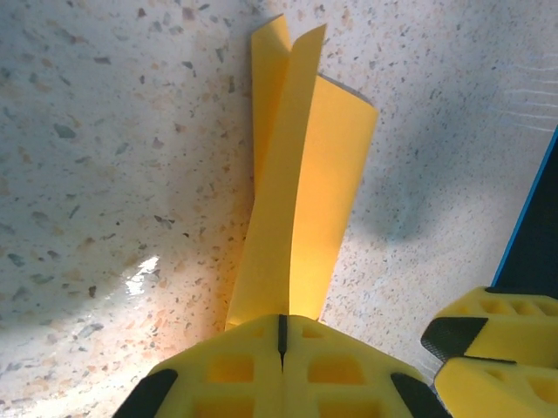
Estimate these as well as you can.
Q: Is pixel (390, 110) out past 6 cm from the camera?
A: Yes
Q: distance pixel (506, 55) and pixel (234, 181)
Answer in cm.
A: That's roughly 24.0 cm.
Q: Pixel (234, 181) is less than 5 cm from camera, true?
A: No
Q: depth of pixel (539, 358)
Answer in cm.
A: The depth is 14.1 cm.
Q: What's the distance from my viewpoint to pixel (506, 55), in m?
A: The depth is 0.239 m.
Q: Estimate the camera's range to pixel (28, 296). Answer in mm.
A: 80 mm.
